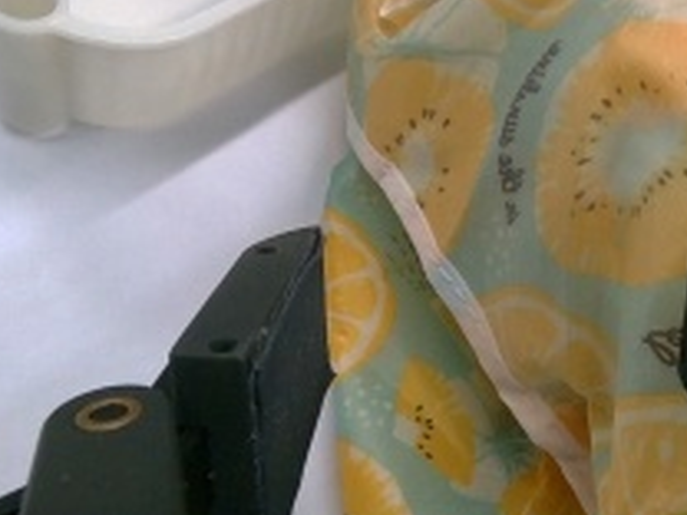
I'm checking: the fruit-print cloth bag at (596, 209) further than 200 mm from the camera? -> No
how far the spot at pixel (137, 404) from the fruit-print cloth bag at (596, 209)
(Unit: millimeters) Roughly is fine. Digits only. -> 76
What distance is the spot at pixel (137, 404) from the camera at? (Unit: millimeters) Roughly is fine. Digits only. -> 74
